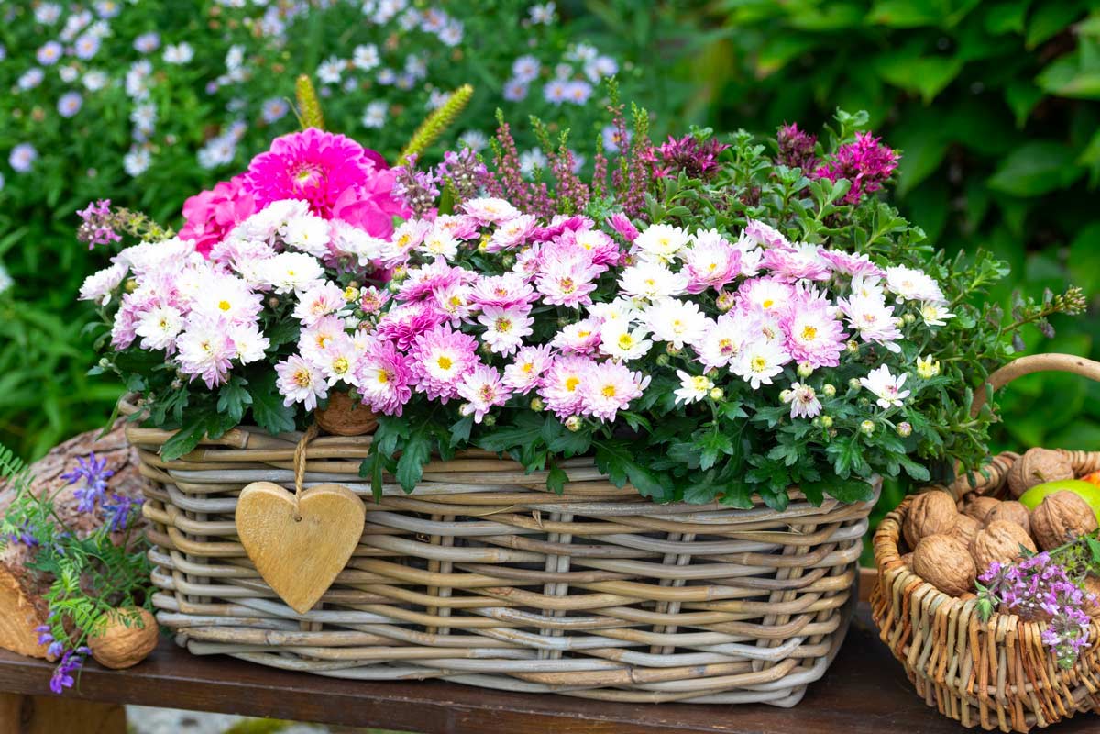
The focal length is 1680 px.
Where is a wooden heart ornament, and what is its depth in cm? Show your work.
Location: (299, 537)
Opposite edges: (236, 506), (346, 561)
Span in pixels = √((346 − 236)² + (561 − 506)²) = 123 px
Real span ≈ 6.8 cm
Distance from the camera = focal length × real span ÷ span in pixels = 1680 × 6.8 ÷ 123 = 92.9 cm
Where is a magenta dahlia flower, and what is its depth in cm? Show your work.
Location: (328, 178)
Opposite edges: (253, 159), (405, 207)
Span in pixels = √((405 − 253)² + (207 − 159)²) = 159 px
Real span ≈ 9.7 cm
Distance from the camera = focal length × real span ÷ span in pixels = 1680 × 9.7 ÷ 159 = 102.5 cm
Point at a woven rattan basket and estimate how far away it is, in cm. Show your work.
Location: (508, 580)
Opposite edges: (150, 536), (849, 613)
Span in pixels = √((849 − 150)² + (613 − 536)²) = 703 px
Real span ≈ 39.3 cm
Distance from the camera = focal length × real span ÷ span in pixels = 1680 × 39.3 ÷ 703 = 93.9 cm
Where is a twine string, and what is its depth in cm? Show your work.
Location: (302, 464)
Opposite edges: (295, 520), (310, 424)
Span in pixels = √((310 − 295)² + (520 − 424)²) = 97 px
Real span ≈ 5.4 cm
Distance from the camera = focal length × real span ÷ span in pixels = 1680 × 5.4 ÷ 97 = 93.5 cm
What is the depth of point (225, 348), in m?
0.902
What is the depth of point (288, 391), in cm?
90.3
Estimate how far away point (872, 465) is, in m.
0.902
